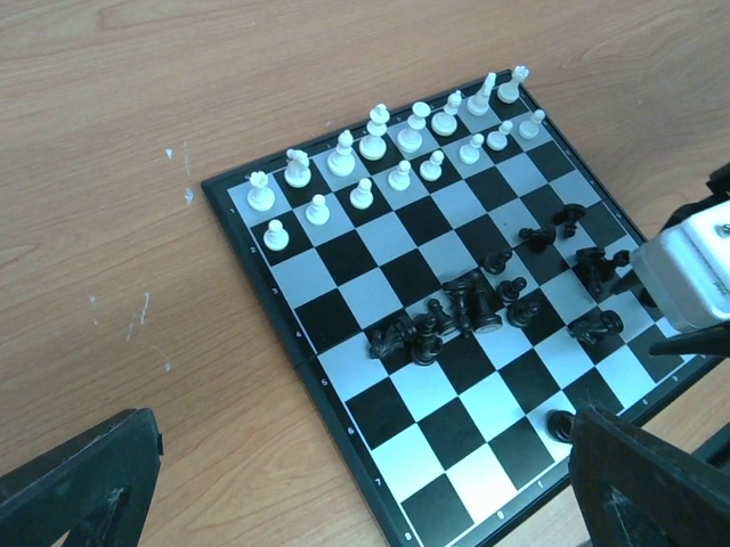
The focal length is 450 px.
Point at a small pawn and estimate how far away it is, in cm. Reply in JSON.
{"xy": [470, 153], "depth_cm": 33.4}
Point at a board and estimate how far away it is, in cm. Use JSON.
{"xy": [449, 450], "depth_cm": 26.1}
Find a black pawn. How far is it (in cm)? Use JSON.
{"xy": [508, 290], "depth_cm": 29.8}
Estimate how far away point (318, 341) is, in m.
0.273
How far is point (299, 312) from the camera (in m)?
0.278
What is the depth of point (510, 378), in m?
0.282
